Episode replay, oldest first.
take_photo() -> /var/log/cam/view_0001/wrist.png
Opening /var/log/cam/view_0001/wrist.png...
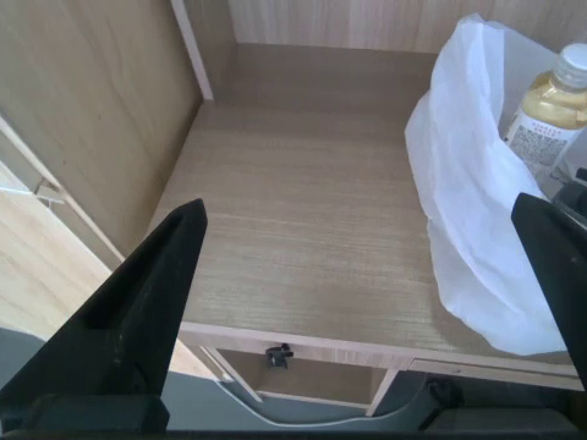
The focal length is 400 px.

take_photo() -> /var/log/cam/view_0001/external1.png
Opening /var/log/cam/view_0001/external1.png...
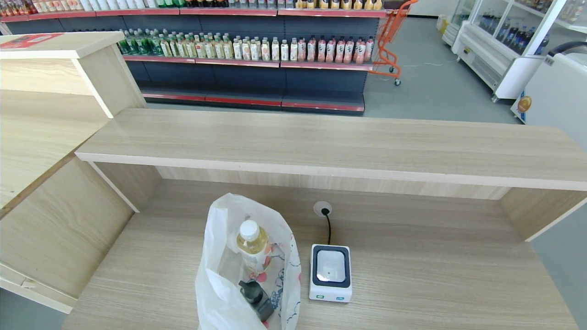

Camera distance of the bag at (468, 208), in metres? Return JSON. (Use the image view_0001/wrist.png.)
{"estimate_m": 0.361}
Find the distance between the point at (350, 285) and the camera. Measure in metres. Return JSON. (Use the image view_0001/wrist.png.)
{"estimate_m": 0.417}
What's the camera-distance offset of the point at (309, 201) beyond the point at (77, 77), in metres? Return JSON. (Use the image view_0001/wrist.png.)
{"estimate_m": 0.095}
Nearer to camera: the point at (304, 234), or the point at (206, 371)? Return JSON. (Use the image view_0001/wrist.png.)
{"estimate": "point at (304, 234)"}
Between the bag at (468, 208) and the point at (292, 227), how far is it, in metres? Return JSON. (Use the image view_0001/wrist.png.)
{"estimate_m": 0.189}
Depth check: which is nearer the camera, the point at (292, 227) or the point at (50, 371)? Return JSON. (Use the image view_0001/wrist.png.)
{"estimate": "point at (50, 371)"}
